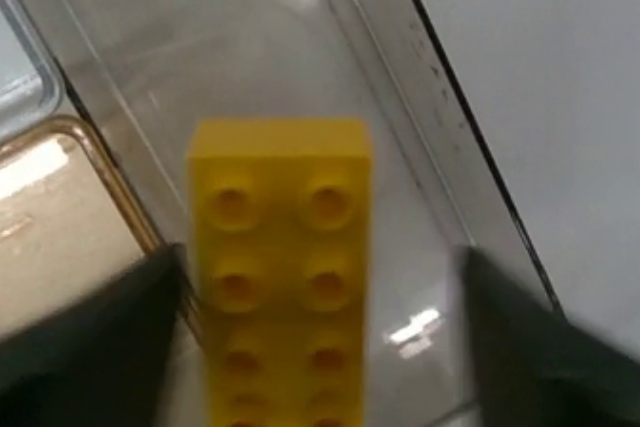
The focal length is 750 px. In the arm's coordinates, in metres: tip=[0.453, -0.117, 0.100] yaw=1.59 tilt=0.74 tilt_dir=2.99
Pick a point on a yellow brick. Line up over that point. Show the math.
Yellow brick: pixel (279, 187)
Where the gripper would land: (318, 264)
Gap right in the picture ≈ -0.010 m
Gap up in the picture ≈ 0.020 m
Picture right, in the arm's axes = (cos(yaw), sin(yaw)) = (cos(1.59), sin(1.59)) = (-0.019, 1.000)
Picture up, in the arm's axes = (-sin(yaw), cos(yaw)) = (-1.000, -0.019)
Move = gap right × picture right + gap up × picture up = -0.010 × (-0.019, 1.000) + 0.020 × (-1.000, -0.019) = (-0.020, -0.010) m
Target = tip + move = (0.453, -0.117) + (-0.020, -0.010) = (0.433, -0.127) m
Length of the move = √((-0.020)² + (-0.010)²) = 0.022 m
Lined up already (within 0.02 m)? 0.022 ≥ 0.02, so no
